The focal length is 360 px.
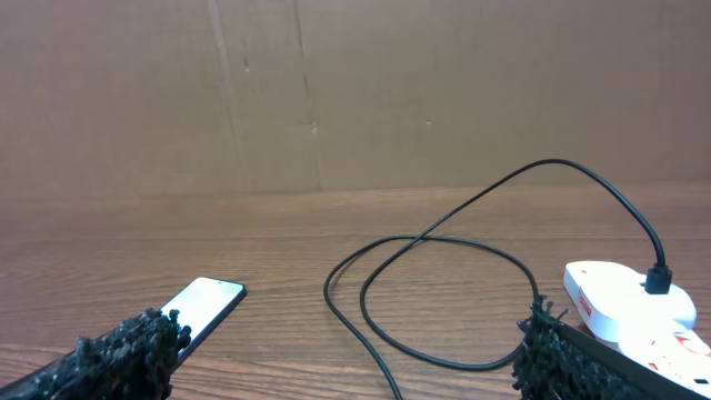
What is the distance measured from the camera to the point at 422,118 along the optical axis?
23.24 inches

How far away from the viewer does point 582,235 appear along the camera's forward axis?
45.2 centimetres

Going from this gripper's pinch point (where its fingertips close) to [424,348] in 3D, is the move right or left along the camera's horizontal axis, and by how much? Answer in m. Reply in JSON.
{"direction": "right", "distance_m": 0.065}

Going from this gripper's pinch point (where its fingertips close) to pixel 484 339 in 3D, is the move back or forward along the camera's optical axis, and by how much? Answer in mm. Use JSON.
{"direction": "forward", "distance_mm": 229}

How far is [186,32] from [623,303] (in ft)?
2.25

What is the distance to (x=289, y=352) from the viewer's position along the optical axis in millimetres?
333

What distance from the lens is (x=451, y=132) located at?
592 mm

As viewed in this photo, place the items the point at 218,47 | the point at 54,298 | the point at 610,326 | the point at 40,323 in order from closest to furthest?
the point at 610,326
the point at 40,323
the point at 54,298
the point at 218,47

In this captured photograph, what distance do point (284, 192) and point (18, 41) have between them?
22.07 inches

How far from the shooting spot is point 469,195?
589 mm

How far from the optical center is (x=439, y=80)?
563 millimetres

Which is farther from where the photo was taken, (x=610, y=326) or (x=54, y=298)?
(x=54, y=298)

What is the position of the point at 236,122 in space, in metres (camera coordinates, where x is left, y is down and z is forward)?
(0.210, -0.136, 0.650)

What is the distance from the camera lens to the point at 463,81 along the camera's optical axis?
55.8 cm

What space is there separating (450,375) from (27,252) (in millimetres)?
670

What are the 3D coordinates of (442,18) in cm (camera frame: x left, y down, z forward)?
(-13.3, -26.6, 52.9)

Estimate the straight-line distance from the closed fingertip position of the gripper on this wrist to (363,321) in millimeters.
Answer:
280

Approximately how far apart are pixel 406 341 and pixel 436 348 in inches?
1.08

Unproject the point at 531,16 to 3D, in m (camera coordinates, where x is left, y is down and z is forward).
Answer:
(-0.255, -0.259, 0.508)

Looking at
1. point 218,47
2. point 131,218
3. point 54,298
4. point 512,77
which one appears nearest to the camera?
point 54,298

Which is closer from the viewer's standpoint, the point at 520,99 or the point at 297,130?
the point at 520,99

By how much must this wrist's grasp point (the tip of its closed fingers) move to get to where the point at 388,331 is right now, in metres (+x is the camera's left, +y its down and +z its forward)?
(-0.035, 0.093, 0.250)

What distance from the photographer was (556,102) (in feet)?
1.79

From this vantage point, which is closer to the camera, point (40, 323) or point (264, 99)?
point (40, 323)

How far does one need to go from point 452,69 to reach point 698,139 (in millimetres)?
378

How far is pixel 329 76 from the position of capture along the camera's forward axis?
1.934 feet

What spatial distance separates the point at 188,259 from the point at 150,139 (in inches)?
12.62
